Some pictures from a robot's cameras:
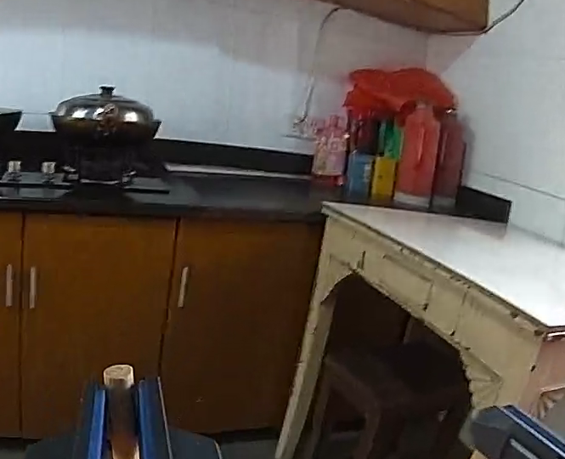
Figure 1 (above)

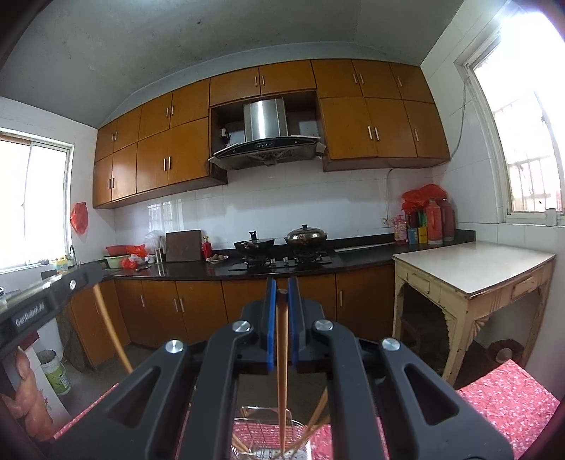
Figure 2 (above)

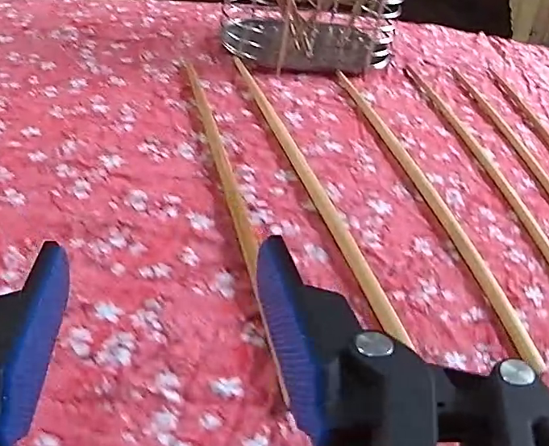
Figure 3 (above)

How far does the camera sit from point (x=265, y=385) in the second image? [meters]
1.17 meters
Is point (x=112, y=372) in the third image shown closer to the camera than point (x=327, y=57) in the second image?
yep
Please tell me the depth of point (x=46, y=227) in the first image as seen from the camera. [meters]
1.12 meters
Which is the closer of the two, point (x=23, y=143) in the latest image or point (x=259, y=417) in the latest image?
point (x=259, y=417) in the latest image
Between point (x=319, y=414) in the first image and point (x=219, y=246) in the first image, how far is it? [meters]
0.51 meters
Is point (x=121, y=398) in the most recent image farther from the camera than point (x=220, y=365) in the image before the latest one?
yep
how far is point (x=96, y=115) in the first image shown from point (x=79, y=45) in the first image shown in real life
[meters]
0.43 meters
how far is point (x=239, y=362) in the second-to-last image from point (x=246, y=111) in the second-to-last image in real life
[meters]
1.84 meters
